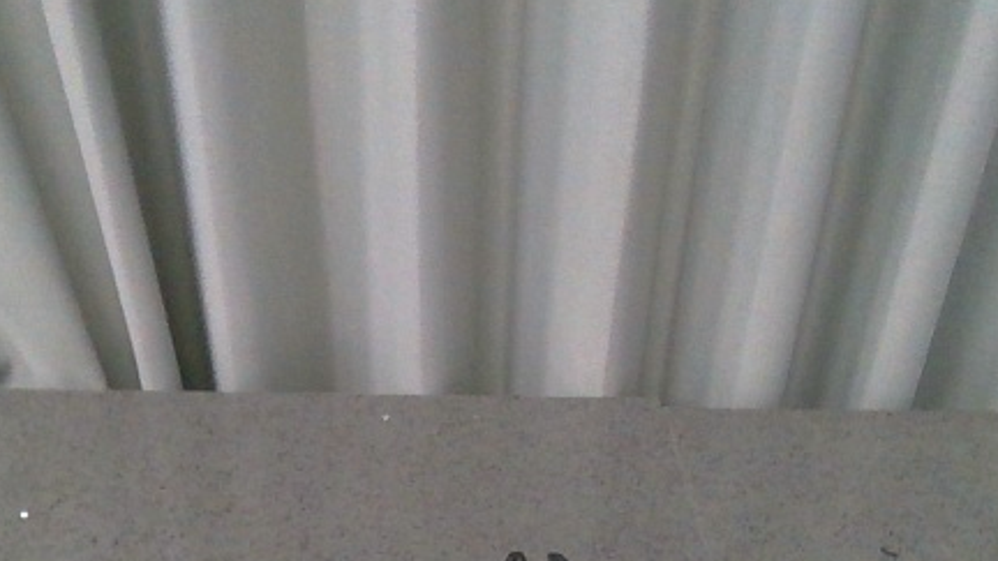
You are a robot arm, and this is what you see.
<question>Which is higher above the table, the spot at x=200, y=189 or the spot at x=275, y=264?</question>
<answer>the spot at x=200, y=189</answer>
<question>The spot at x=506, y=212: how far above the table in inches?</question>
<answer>4.6 inches</answer>
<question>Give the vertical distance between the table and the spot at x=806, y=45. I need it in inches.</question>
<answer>9.6 inches</answer>
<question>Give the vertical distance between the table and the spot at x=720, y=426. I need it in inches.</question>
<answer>0.0 inches</answer>
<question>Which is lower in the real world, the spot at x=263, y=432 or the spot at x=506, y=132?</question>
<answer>the spot at x=263, y=432</answer>
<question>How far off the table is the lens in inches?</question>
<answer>14.0 inches</answer>
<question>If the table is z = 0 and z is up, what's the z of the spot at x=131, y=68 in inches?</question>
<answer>8.8 inches</answer>
